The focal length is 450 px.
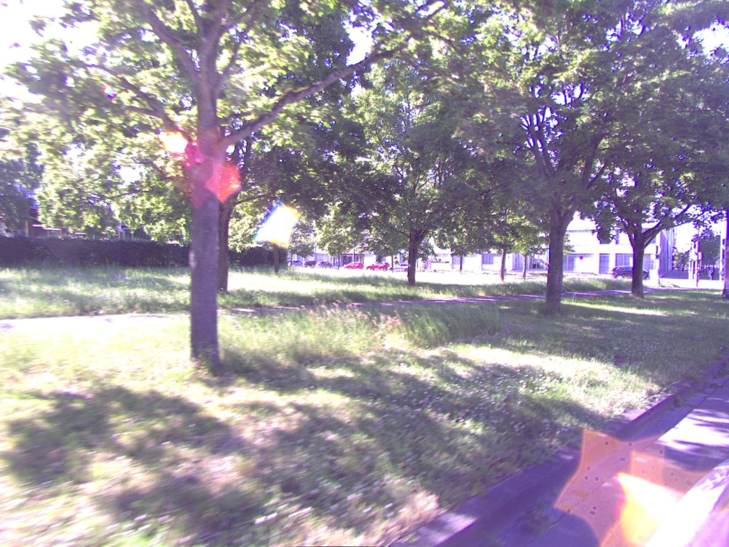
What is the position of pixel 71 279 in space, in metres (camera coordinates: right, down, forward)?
(-12.29, 0.24, 18.29)

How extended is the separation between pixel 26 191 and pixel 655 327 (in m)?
31.2

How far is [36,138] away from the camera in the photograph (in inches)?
277

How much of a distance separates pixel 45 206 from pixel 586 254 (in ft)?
211

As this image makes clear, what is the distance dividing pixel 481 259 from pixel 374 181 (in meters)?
67.3

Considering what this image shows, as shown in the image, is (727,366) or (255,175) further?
(255,175)

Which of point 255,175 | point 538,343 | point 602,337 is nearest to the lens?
point 538,343

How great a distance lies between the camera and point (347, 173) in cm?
1461

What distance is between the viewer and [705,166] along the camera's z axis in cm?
937

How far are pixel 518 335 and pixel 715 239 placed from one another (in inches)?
3204

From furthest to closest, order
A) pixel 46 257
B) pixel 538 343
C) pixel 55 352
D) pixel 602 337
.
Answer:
1. pixel 46 257
2. pixel 602 337
3. pixel 538 343
4. pixel 55 352

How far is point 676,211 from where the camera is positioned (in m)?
16.3

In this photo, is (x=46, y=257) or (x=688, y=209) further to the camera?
(x=46, y=257)

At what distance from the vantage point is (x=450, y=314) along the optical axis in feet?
31.0

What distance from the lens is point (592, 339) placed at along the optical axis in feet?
27.0

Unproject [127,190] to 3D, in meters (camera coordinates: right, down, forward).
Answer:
(-7.75, -2.62, 14.37)

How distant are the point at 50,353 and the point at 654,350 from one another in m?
8.71

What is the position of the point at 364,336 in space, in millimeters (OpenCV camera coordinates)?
(0, 928, 7005)

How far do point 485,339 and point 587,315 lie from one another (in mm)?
5286

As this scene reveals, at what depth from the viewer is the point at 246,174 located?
11573mm

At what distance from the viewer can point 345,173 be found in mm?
14419

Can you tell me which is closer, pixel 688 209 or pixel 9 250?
pixel 688 209

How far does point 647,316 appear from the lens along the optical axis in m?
11.6
